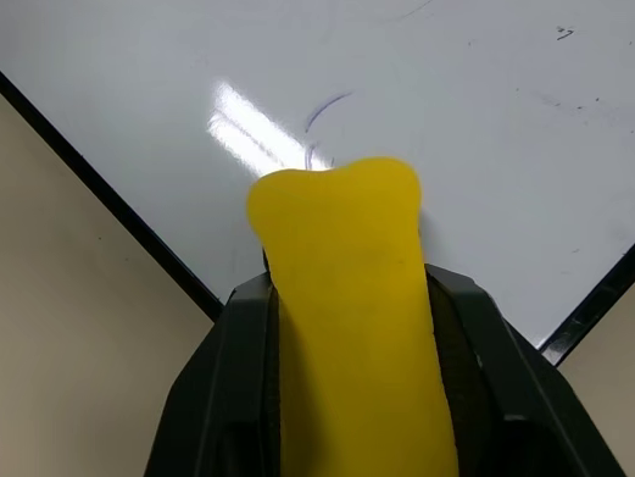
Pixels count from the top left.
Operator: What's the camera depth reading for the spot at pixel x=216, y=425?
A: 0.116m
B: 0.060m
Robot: B
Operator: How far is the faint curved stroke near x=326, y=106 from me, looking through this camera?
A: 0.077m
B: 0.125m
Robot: B
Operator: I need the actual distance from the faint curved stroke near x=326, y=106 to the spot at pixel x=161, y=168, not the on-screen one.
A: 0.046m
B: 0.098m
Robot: A
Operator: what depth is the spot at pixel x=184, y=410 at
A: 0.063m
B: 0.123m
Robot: A
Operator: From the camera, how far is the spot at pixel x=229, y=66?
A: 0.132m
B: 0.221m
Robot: A
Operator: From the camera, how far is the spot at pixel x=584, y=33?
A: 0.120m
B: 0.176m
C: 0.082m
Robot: A
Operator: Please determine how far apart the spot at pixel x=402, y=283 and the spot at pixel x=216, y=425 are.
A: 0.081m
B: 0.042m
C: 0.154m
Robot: B
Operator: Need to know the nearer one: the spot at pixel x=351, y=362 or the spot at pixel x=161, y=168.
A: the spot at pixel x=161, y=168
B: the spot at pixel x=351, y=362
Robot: B
